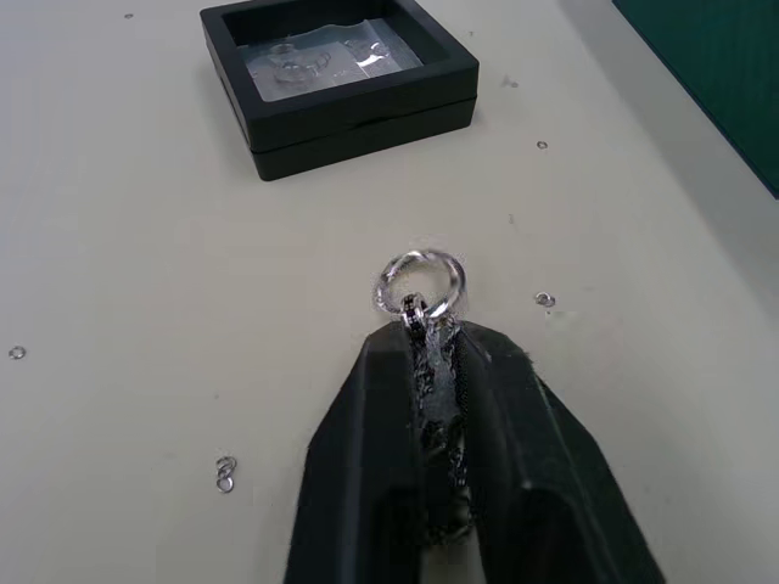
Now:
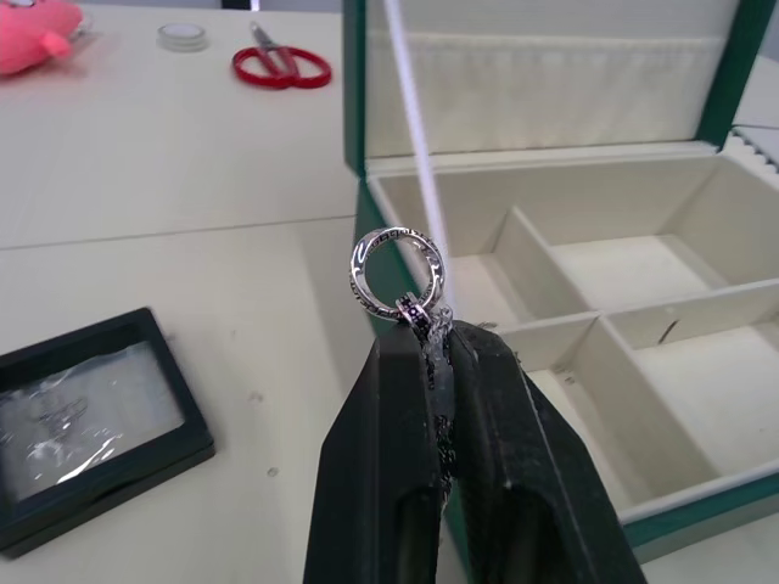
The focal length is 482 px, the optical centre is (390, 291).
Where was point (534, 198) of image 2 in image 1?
out of view
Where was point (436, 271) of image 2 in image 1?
moved
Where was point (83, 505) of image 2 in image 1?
[340, 129]
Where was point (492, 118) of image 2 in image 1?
out of view
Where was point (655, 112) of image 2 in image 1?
out of view
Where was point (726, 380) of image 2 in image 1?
out of view
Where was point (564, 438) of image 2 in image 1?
on the gripper
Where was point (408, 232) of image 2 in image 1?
moved
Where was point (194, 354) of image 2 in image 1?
hidden
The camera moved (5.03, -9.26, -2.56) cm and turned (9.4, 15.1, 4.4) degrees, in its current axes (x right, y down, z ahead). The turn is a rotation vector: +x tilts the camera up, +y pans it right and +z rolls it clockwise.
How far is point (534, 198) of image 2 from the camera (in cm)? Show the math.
Match in image 1: out of view, so can't triangulate
Estimated depth ≈ 25.7 cm
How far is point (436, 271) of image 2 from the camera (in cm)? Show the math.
Match in image 1: it moved, so can't triangulate
Estimated depth ≈ 10.3 cm
